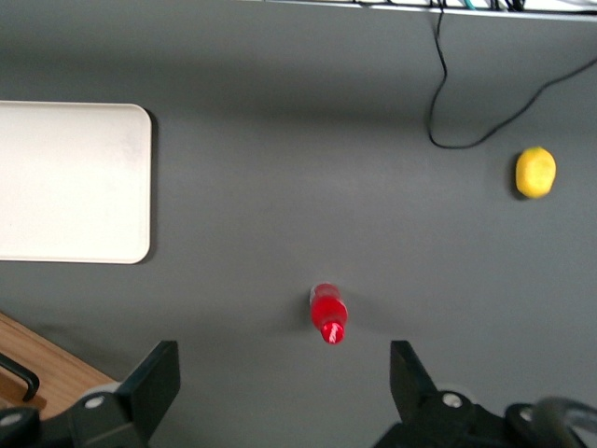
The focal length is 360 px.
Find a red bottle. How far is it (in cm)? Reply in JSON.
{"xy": [328, 308], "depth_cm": 48.8}
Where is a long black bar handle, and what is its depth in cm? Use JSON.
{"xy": [6, 363], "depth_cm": 48.7}
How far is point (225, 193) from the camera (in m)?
0.612
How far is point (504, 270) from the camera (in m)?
0.620
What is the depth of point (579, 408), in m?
0.128
